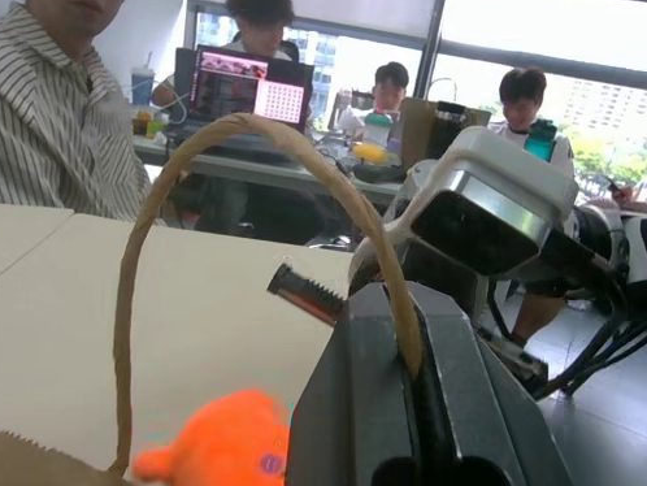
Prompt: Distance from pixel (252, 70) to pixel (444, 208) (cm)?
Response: 121.2

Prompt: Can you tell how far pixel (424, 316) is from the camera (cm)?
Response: 7.4

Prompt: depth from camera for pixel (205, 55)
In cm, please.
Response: 126.5

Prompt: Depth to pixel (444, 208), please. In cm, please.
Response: 17.9

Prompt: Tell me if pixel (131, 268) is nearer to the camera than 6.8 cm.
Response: No.

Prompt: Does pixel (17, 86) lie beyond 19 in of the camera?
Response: Yes.

